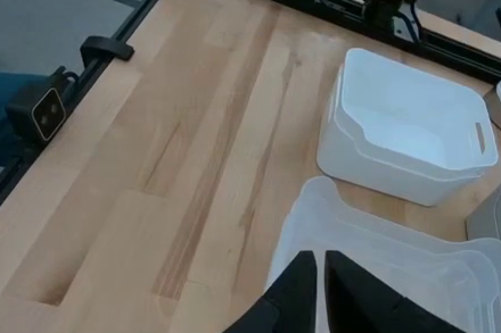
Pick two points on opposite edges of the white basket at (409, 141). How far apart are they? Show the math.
True span ≈ 16.0 cm
Edge pixels: (389, 194), (432, 76)
Span in pixels = √((432 - 389)² + (194 - 76)²) = 126 px
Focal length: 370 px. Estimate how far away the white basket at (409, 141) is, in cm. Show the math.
Distance = focal length × true span / span in pixels = 370 × 16.0 / 126 = 47.0 cm
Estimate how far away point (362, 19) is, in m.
0.67
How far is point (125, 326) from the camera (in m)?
0.31
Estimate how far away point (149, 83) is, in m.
0.47
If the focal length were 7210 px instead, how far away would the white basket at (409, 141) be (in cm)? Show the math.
Distance = focal length × true span / span in pixels = 7210 × 16.0 / 126 = 915.6 cm
